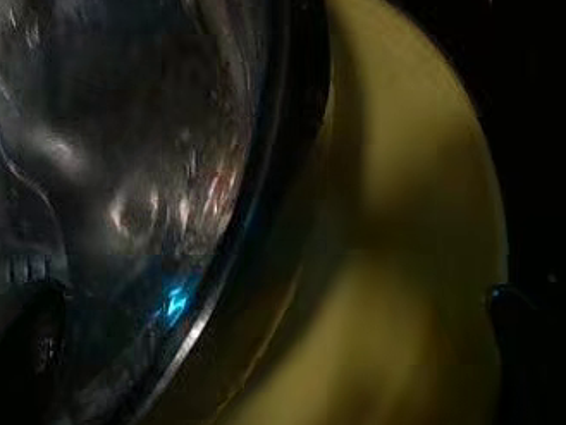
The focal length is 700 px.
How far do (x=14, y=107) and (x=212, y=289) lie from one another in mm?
101

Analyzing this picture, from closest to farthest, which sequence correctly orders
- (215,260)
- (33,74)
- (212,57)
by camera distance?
(215,260) < (212,57) < (33,74)

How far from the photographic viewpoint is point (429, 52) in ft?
0.504

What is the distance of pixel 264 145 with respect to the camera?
0.300ft

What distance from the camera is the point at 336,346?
0.479 ft

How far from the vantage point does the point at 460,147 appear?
5.68 inches

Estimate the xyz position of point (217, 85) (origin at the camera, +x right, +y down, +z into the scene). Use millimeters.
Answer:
(-13, -25, 135)

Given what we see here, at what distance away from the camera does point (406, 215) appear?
0.148 metres

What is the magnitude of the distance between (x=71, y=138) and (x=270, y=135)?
0.082 metres

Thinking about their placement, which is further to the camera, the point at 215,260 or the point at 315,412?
the point at 315,412

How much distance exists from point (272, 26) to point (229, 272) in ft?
0.115

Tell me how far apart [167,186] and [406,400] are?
0.062m

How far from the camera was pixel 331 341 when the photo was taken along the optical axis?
0.147m

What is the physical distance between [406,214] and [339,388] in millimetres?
38

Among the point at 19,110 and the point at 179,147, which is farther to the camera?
the point at 19,110

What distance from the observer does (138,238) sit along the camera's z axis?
13.9 cm

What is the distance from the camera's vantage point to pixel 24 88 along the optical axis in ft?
0.539

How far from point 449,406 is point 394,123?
6.1 centimetres

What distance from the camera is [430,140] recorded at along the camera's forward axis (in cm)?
14.8

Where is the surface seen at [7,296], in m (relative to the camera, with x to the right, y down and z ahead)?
(-0.038, 0.012, 0.093)

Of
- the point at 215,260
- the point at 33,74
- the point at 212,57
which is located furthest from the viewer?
the point at 33,74

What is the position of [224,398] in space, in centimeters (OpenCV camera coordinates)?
(-0.9, 2.8, 10.4)

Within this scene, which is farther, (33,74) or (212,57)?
(33,74)
